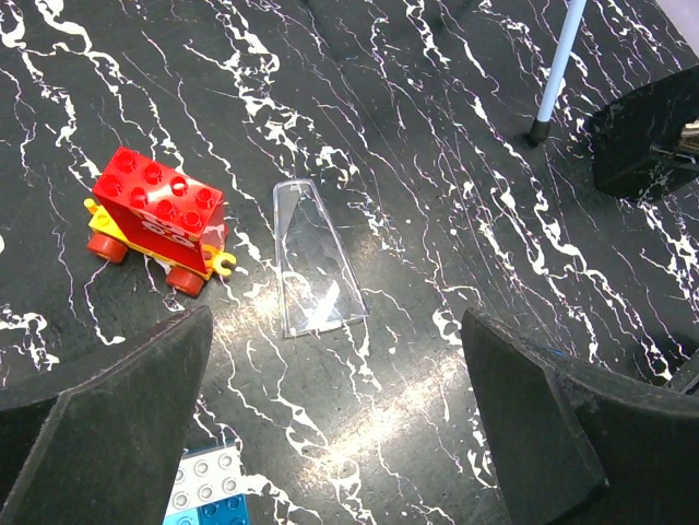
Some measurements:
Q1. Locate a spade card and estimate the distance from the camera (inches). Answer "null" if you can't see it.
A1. null

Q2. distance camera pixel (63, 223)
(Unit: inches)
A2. About 13.4 inches

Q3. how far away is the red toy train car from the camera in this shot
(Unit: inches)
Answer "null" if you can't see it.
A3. About 9.3 inches

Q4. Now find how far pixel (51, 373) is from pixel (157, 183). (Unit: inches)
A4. About 7.0 inches

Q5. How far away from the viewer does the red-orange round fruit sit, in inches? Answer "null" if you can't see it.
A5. null

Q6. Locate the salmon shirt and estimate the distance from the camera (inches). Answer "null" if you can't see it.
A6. null

